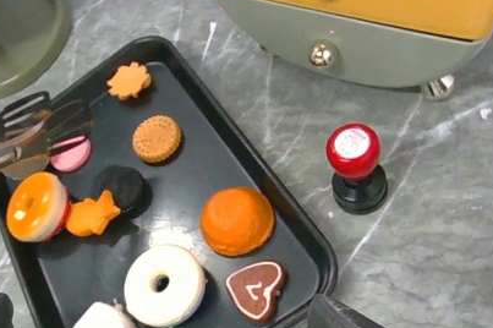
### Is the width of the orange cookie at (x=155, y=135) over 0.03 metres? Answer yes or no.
Yes.

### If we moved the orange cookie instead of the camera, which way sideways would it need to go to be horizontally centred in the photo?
right

